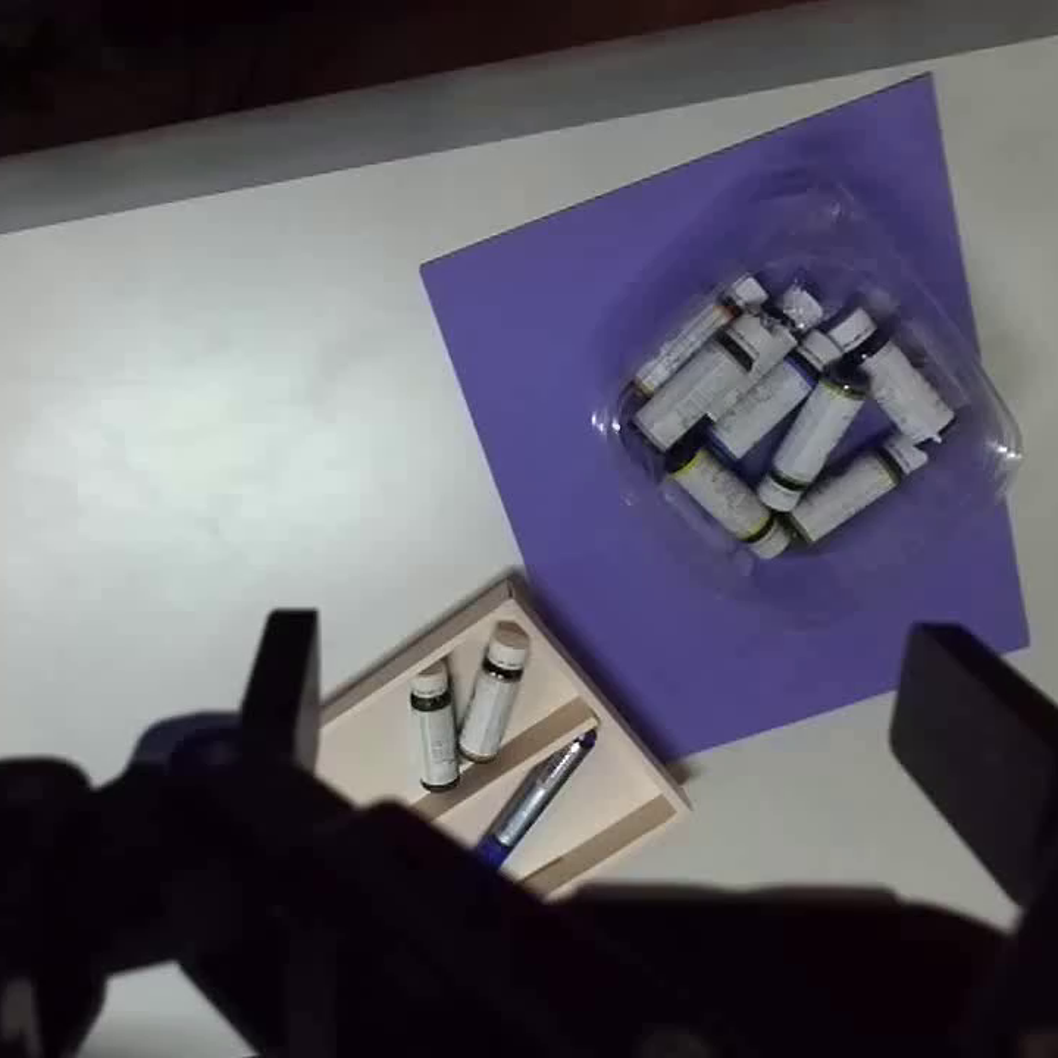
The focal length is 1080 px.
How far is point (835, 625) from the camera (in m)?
0.622
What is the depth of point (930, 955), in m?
0.090
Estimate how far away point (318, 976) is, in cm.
9.7
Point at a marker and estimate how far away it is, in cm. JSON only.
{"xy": [547, 776], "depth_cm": 63.5}
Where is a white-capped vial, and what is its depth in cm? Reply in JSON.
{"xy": [894, 460], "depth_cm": 56.2}
